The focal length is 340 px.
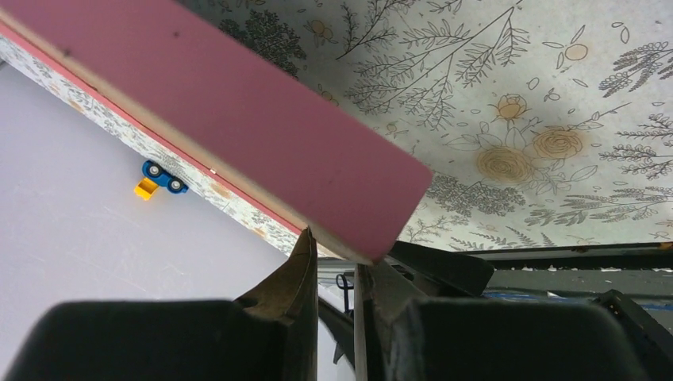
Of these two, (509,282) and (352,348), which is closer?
(352,348)

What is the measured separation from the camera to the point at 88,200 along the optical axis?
667mm

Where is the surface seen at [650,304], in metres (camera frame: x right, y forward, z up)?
(0.278, 0.304, -0.098)

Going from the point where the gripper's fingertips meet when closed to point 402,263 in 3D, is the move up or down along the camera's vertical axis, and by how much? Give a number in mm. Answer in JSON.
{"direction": "down", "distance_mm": 28}

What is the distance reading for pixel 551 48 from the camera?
0.17 meters

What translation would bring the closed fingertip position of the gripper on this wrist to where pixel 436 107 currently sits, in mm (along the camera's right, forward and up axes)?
(68, 87, 78)

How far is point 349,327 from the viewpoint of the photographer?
0.23 metres

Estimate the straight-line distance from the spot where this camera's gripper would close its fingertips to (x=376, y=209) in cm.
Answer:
4.7

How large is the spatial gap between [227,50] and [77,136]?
29.66 inches

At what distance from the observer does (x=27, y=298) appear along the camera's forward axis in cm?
59.8

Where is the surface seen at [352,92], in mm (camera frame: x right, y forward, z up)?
(10, 262, 78)

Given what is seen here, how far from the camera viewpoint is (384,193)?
0.349 feet

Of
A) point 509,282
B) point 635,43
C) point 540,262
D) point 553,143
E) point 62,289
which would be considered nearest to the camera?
point 635,43

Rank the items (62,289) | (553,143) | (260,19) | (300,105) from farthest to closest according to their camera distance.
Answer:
(62,289)
(260,19)
(553,143)
(300,105)

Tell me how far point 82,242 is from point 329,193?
2.421ft

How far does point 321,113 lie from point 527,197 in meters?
0.22

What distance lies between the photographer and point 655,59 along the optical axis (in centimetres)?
15.5

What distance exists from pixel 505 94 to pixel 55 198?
77.6 cm

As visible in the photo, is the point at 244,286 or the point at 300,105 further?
the point at 244,286

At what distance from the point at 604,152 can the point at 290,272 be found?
21.0 centimetres

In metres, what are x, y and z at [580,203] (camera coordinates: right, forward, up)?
(0.175, 0.247, -0.007)

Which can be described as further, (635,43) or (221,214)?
(221,214)

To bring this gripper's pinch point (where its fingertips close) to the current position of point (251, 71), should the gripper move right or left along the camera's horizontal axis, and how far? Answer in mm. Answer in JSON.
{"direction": "left", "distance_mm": 27}

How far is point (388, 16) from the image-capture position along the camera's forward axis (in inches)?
7.78

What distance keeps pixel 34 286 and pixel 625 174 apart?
841 mm

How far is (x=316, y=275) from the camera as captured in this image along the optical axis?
0.305 feet

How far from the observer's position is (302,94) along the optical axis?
0.11 meters
